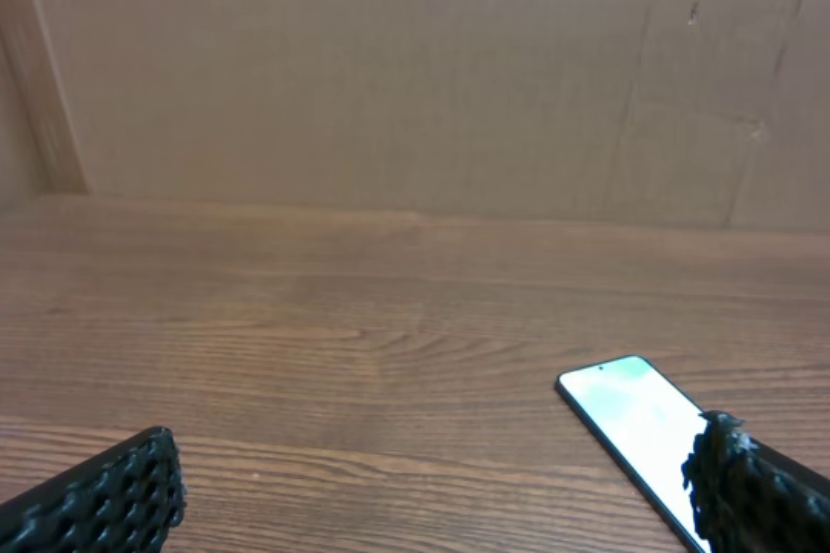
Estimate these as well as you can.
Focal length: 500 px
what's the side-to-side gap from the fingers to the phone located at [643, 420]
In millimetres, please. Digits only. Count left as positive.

-143

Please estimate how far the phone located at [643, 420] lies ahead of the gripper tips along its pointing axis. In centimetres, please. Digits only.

17.5

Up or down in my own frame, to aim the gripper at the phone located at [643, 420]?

down

